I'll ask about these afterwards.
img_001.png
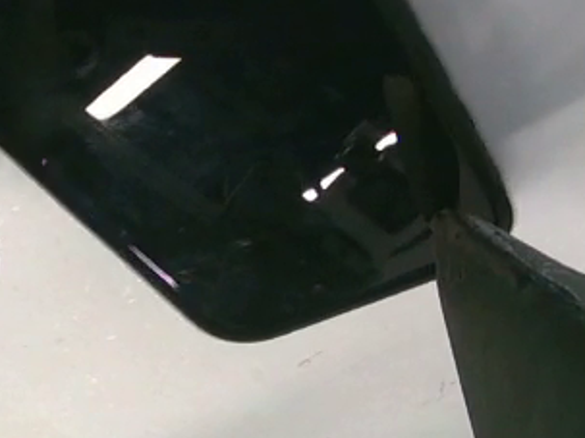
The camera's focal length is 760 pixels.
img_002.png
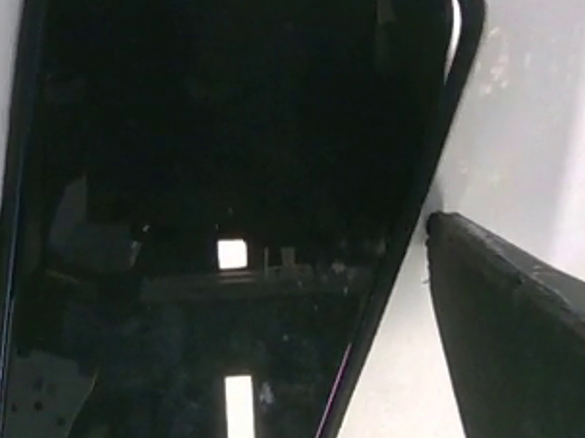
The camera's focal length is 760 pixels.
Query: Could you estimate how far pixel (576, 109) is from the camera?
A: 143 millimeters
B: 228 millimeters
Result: A
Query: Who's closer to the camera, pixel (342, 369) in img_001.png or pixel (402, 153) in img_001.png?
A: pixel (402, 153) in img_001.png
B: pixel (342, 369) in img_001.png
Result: A
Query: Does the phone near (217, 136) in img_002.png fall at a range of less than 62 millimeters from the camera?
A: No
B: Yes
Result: A
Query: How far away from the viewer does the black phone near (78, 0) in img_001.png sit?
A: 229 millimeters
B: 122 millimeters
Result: B
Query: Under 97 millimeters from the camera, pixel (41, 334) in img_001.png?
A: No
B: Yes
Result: A
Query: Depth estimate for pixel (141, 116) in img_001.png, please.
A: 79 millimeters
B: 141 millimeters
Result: B
